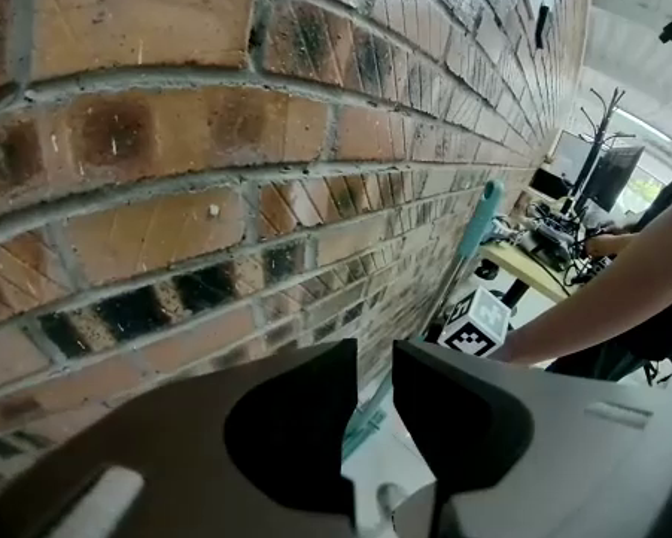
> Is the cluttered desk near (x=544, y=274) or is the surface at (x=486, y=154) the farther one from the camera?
the cluttered desk near (x=544, y=274)
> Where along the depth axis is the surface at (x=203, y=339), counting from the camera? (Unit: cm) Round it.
21 cm
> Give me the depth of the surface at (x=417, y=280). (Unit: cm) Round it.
59 cm
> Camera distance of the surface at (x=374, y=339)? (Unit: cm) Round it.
65 cm
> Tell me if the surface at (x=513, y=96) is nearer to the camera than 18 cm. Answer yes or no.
no
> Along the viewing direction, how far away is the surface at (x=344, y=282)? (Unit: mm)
318 mm
